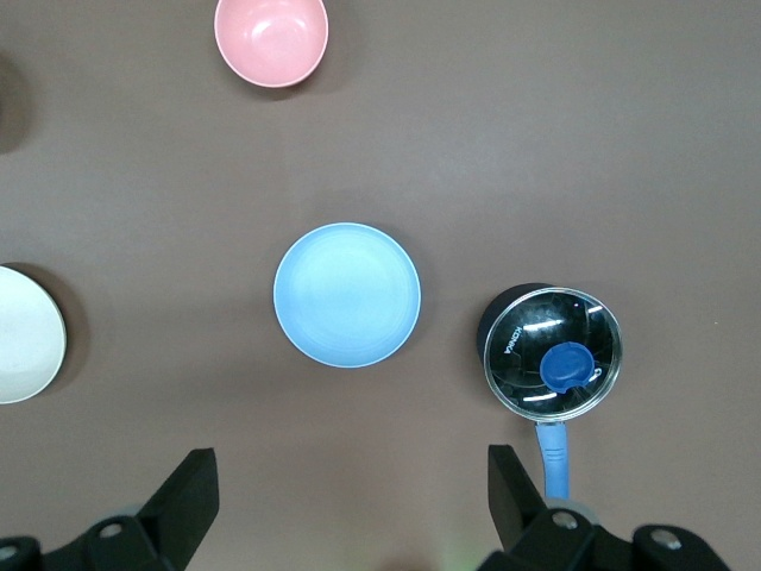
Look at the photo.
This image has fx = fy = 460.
Operator: Estimate the blue plate's real width, not how big it looks in the image. No need to be exact.
Robot: 199 mm.
Operator: Distance of the blue plate from the lens? No need to be exact.
Robot: 644 mm.
